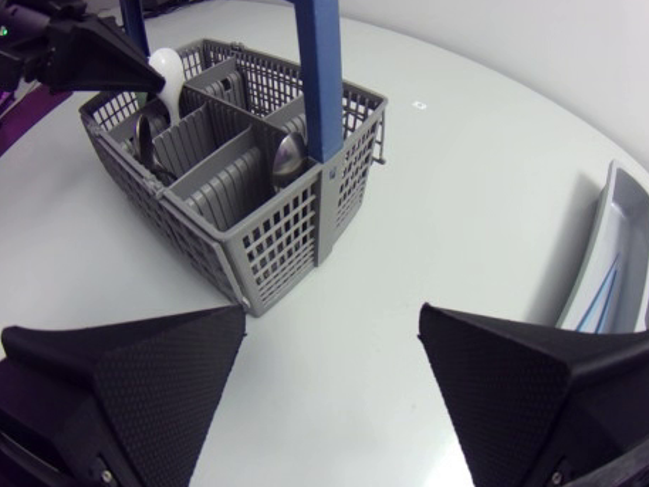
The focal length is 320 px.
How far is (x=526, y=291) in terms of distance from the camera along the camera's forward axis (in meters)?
0.26

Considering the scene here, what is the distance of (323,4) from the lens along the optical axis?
0.10m

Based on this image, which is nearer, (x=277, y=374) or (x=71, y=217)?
(x=277, y=374)

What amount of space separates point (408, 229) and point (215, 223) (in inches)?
6.78

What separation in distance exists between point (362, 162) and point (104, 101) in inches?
9.31

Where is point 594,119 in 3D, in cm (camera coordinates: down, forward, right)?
(-24.1, 44.1, 53.8)

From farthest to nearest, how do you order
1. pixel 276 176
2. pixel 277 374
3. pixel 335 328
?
pixel 335 328 → pixel 277 374 → pixel 276 176

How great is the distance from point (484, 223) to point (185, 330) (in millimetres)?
302

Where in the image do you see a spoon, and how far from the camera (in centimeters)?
(288, 155), 15.5 centimeters

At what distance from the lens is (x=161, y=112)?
8.94 inches

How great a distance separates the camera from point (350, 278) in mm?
261

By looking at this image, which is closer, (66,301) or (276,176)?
(276,176)

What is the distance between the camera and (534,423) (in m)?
0.05

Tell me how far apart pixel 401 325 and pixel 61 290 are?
31.9 centimetres

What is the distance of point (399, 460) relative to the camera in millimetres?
184

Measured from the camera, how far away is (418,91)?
426mm

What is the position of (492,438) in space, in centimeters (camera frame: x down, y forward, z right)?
(4.9, 6.1, 4.0)

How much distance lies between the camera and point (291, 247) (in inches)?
7.75
